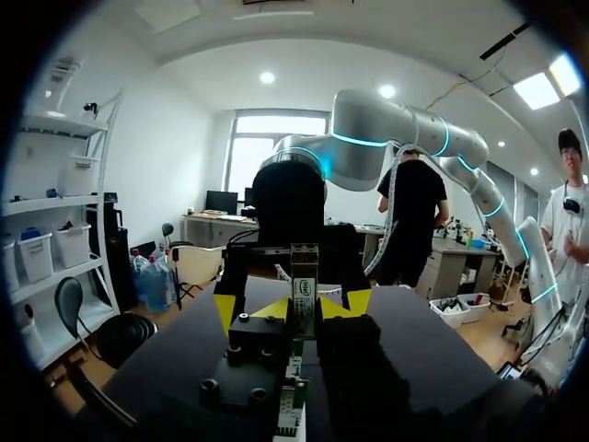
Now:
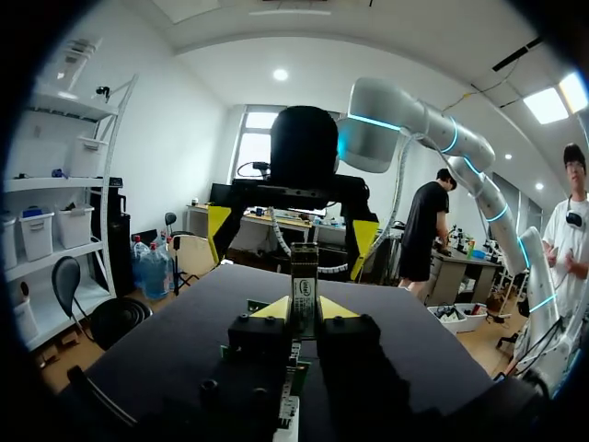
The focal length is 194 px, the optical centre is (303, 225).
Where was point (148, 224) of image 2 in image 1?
[146, 236]
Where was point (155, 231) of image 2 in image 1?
[153, 243]
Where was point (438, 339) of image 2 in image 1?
[439, 336]
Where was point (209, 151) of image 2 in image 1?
[201, 159]
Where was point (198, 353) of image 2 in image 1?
[204, 366]
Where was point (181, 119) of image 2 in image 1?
[171, 129]
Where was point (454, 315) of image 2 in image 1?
[457, 306]
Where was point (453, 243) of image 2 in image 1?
[451, 234]
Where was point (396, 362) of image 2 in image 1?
[397, 361]
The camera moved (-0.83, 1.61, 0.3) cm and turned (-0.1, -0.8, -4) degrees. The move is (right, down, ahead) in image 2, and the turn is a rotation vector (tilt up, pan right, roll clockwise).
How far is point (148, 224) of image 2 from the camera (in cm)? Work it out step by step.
In image 1: (146, 236)
Lens distortion: too large to triangulate
Depth ≈ 178.4 cm
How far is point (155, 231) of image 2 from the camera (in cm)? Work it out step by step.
In image 1: (153, 243)
Lens distortion: too large to triangulate
Depth ≈ 186.3 cm
